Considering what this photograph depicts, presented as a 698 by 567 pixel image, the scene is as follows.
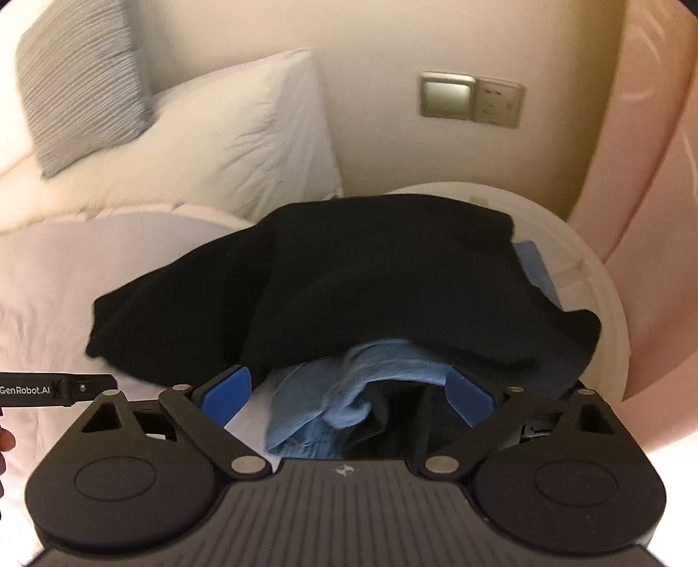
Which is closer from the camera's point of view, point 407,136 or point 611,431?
point 611,431

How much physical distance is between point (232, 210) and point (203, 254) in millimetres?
106

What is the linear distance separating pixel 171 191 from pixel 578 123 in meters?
0.63

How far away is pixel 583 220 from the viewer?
0.40 metres

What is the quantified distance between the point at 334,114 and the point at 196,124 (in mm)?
245

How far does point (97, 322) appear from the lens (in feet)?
0.98

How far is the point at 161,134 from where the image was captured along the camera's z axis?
34.4 cm

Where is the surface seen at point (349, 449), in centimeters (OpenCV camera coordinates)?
(0.0, 12.0, 23.7)

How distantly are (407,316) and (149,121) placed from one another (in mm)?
451

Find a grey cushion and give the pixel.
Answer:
(83, 87)

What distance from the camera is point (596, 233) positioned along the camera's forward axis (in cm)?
36.4

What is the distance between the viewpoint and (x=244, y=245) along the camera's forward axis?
0.32m

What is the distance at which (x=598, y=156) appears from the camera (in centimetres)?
34.4

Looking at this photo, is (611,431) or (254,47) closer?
(611,431)

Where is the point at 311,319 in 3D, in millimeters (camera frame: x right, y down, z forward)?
(-25, 14, 210)

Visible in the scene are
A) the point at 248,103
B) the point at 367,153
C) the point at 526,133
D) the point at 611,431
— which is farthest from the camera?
the point at 367,153

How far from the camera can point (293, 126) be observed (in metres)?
0.41

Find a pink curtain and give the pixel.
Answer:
[646,175]

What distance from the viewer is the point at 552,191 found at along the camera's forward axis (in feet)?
1.67

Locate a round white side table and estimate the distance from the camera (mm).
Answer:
(602, 305), 319 mm
